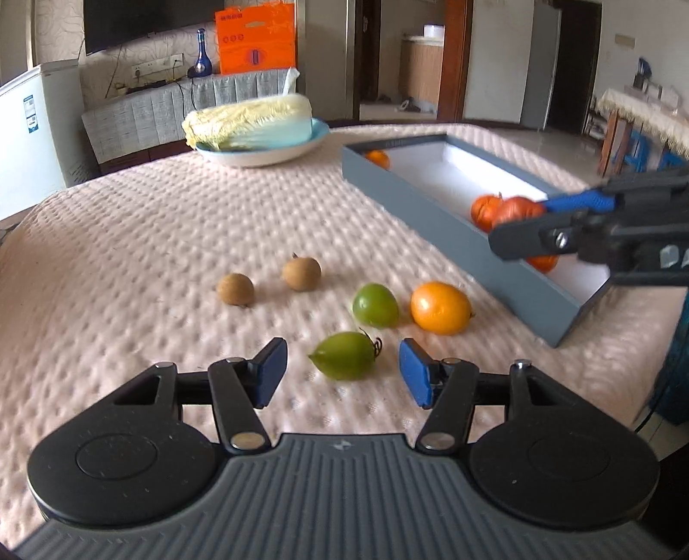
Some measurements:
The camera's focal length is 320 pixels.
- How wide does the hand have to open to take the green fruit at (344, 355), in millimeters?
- 30 millimeters
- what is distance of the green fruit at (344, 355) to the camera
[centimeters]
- Close to 16.0 centimeters.
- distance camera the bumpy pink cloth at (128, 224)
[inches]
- Roughly 11.8 inches.
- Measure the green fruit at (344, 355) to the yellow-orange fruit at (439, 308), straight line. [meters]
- About 0.064 meters.
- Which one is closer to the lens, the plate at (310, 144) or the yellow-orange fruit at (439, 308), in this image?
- The yellow-orange fruit is closest.
